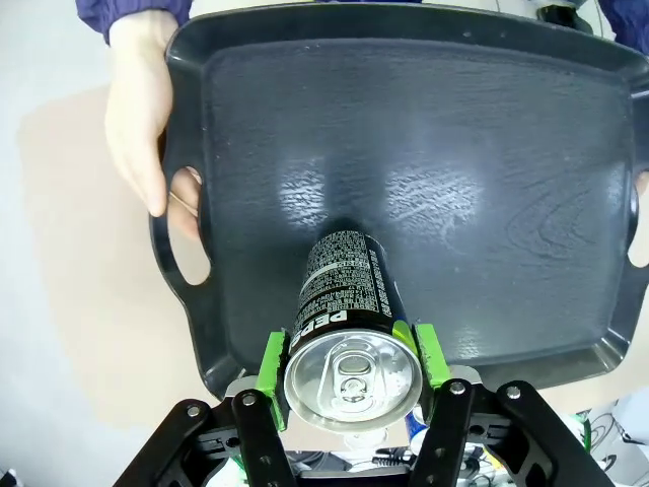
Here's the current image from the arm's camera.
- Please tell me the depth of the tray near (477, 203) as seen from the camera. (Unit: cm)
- Somewhere near 26.8 cm.
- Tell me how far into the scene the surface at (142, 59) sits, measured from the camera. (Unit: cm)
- Estimated at 20.9 cm.
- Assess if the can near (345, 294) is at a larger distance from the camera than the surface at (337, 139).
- nope
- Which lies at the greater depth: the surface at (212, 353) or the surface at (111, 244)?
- The surface at (111, 244), I'd say.
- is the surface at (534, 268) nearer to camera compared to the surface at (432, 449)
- nope
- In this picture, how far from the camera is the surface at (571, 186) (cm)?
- Looks like 25.8 cm.
